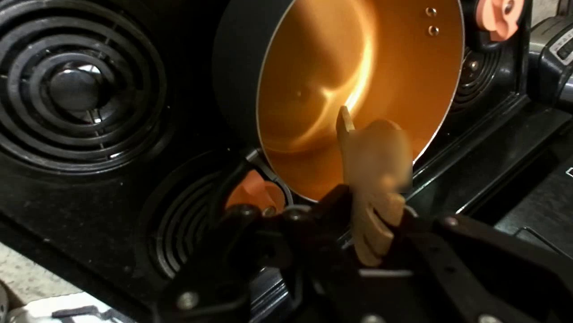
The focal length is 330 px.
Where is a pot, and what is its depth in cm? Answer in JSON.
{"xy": [313, 56], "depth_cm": 39.5}
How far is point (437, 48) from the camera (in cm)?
34.3
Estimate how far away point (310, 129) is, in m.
0.433
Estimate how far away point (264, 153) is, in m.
0.259
